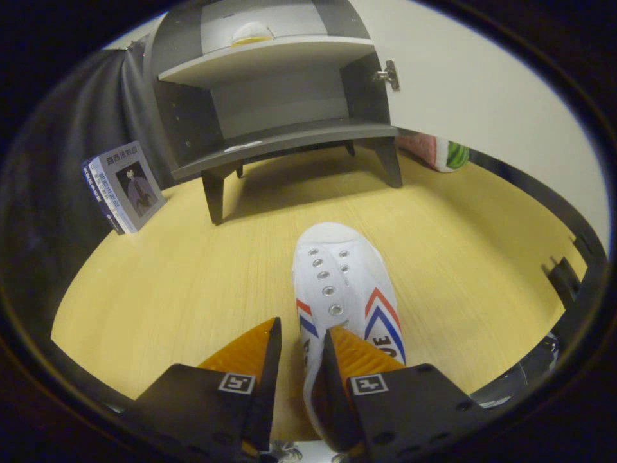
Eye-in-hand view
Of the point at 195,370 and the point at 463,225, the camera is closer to the point at 195,370.
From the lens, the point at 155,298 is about 0.23 m away.
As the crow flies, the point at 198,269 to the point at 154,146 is 0.68 m.
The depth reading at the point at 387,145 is 0.33 m.
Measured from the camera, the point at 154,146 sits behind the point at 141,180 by 0.14 m.
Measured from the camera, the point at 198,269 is 0.27 m away.
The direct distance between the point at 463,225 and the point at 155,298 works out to 0.48 m.
